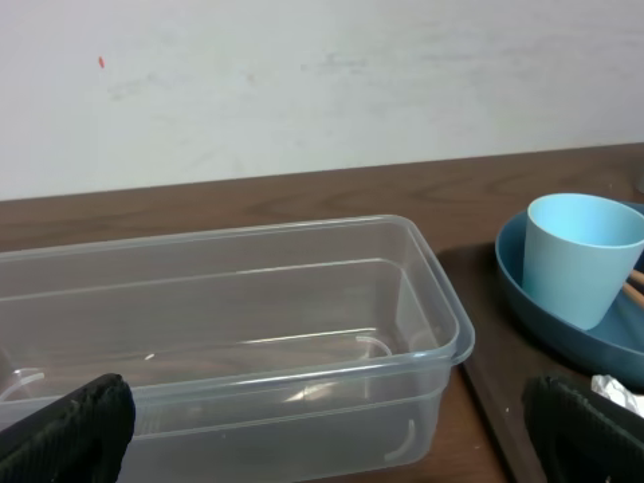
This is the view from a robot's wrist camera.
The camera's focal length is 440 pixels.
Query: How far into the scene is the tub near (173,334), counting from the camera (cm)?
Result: ~32.8 centimetres
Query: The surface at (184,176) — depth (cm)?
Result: ~59.7 centimetres
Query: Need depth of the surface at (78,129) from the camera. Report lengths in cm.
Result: ~55.0 centimetres
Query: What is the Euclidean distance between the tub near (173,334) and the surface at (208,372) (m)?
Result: ~0.040 metres
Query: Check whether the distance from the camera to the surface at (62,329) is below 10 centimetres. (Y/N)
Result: N
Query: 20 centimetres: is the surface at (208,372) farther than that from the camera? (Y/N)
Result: Y
